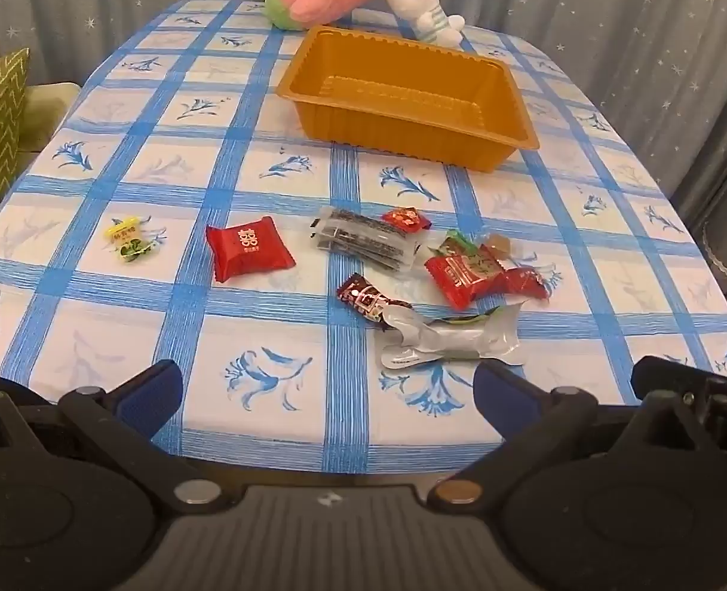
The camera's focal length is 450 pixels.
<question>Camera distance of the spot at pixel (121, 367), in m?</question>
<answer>0.26</answer>
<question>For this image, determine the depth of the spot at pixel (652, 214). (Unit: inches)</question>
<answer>19</answer>
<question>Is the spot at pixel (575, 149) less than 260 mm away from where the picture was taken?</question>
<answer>no</answer>
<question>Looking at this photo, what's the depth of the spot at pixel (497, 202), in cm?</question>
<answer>44</answer>
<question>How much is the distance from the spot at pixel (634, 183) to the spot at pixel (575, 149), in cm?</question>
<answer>10</answer>
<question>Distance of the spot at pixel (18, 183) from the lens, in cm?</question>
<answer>35</answer>
